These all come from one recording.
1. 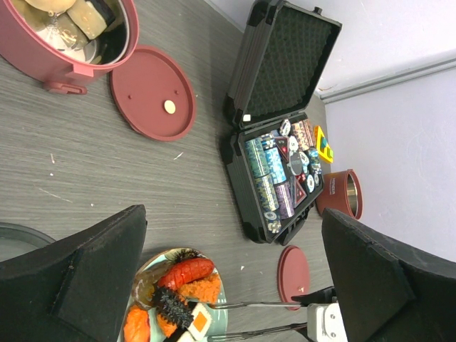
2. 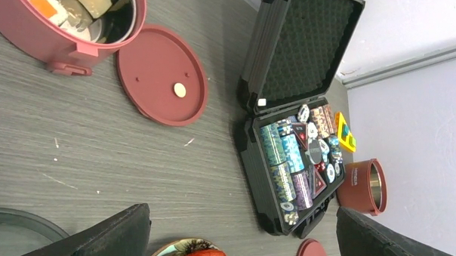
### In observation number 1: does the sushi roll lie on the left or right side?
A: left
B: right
A

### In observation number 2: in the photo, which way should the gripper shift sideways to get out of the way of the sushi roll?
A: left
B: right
B

